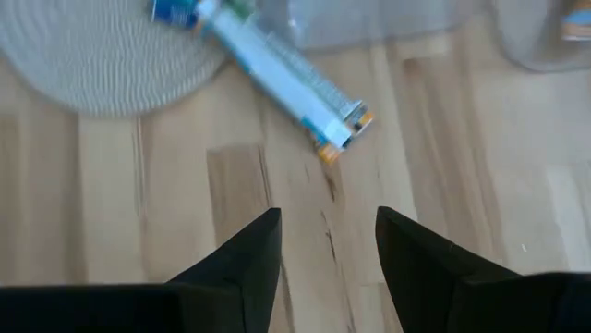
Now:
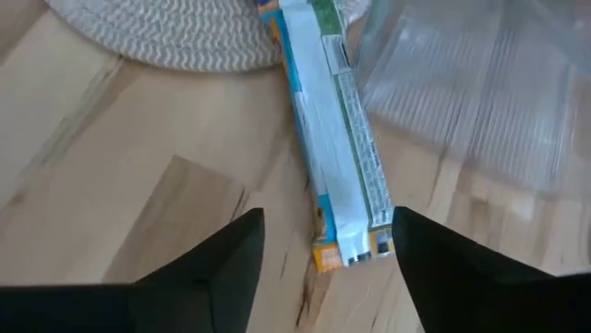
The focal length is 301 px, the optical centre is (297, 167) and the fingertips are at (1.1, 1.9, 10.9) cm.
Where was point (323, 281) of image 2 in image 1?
[335, 168]
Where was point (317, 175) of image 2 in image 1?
[293, 109]
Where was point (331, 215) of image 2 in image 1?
[314, 128]
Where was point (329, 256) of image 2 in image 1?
[330, 151]
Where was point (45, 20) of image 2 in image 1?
[84, 124]
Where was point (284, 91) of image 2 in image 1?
[242, 73]
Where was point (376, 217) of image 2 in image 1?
[342, 111]
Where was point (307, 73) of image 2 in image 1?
[248, 53]
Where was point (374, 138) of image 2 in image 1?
[315, 64]
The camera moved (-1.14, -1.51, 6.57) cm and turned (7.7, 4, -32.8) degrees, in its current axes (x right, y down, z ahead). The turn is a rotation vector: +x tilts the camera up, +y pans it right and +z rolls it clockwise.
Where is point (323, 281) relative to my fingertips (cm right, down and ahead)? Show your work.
Same point in image 1: (335, 168)
Lens distortion: small
Without the rotation = (335, 168) rotated by (-7.7, -4, 32.8) degrees = (297, 221)
Shift in y = 221 - 281 = -60 px
Pixels from centre = 221 - 167 = 54 px
Depth = (focal length × move down - pixels from centre × move ahead) / shift = (301 × (-1.51) - 54 × 6.57) / (-60) = (-454.51 - 354.78) / (-60) = -809.29 / (-60) = 13.5 cm
Right of the camera = (x - centre x) × depth / focal length = (323 - 297) × 13.5 / 301 = 1.2 cm
Down from the camera = (y - centre y) × depth / focal length = (281 - 167) × 13.5 / 301 = 5.1 cm
Offset = (right, down, depth) - fingertips = (1.2, 5.1, 13.5) - (1.1, 1.9, 10.9) = (0.1, 3.2, 2.6) cm
Would the fingertips close on that exact spot? no
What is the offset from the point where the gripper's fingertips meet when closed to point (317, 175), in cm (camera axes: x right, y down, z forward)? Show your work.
Same point in image 1: (293, 109)
Lens distortion: small
Without the rotation = (293, 109) rotated by (-7.7, -4, 32.8) degrees = (294, 149)
Shift in y = 149 - 175 = -26 px
Pixels from centre = 149 - 167 = -18 px
Depth = (focal length × move down - pixels from centre × move ahead) / shift = (301 × (-1.51) - (-18) × 6.57) / (-26) = (-454.51 - (-118.26)) / (-26) = -336.25 / (-26) = 12.9 cm
Right of the camera = (x - centre x) × depth / focal length = (317 - 297) × 12.9 / 301 = 0.9 cm
Down from the camera = (y - centre y) × depth / focal length = (175 - 167) × 12.9 / 301 = 0.3 cm
Offset = (right, down, depth) - fingertips = (0.9, 0.3, 12.9) - (1.1, 1.9, 10.9) = (-0.2, -1.6, 2.0) cm
Would the fingertips close on that exact spot? no
